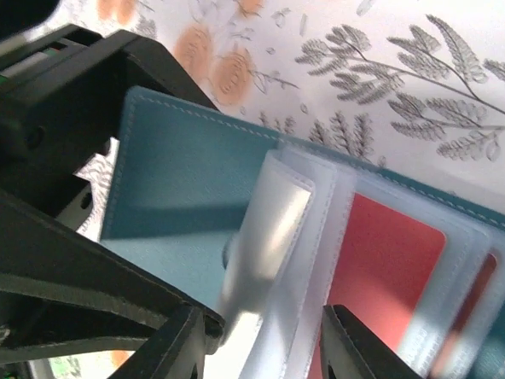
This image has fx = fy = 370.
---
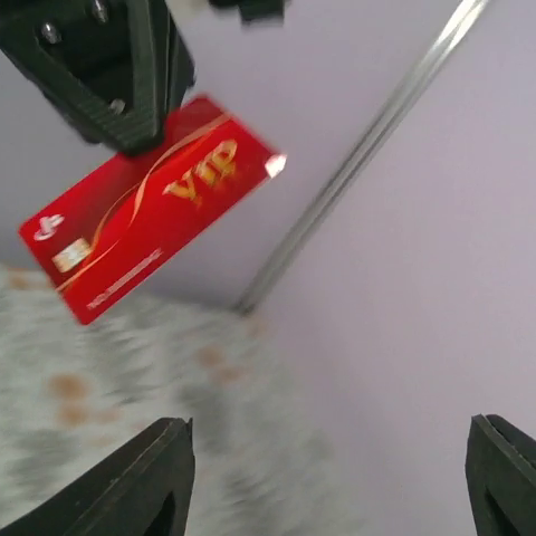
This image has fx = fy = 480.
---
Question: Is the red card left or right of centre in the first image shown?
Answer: right

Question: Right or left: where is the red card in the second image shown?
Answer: left

